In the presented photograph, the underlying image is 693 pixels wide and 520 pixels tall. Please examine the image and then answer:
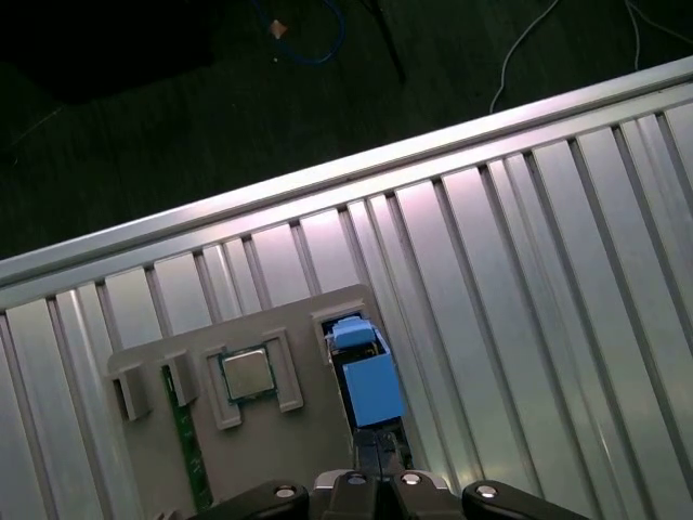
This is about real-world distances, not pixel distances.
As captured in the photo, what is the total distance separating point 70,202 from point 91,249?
0.99 metres

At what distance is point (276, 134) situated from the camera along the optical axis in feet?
3.80

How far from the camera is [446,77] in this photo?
119.3cm

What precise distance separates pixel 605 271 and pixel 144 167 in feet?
3.72

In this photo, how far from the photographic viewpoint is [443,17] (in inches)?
47.55

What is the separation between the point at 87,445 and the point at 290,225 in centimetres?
22.6

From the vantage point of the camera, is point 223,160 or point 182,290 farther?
point 223,160

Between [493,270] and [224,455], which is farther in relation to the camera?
[493,270]

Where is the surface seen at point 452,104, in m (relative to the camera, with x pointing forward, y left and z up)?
(1.188, -0.293, 0.446)

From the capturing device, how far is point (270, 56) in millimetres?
1172

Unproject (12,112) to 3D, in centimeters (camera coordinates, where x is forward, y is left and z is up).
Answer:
(115.1, 90.8, 41.5)

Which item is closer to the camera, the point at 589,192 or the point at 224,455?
the point at 224,455

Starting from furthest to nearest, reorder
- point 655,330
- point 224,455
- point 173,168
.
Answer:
point 173,168
point 655,330
point 224,455

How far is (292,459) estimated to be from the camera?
31.4 cm

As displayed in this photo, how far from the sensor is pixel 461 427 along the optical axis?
329 mm

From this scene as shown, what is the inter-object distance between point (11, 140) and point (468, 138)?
4.291ft

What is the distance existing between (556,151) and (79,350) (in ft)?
1.34

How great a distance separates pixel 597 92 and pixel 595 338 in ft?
0.66

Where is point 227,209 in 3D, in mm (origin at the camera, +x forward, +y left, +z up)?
(334, 93, 43)

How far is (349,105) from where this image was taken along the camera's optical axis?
46.15 inches

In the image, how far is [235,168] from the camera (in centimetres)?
114.9

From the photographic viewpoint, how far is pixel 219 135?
115.4cm

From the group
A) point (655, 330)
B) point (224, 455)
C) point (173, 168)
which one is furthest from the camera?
point (173, 168)
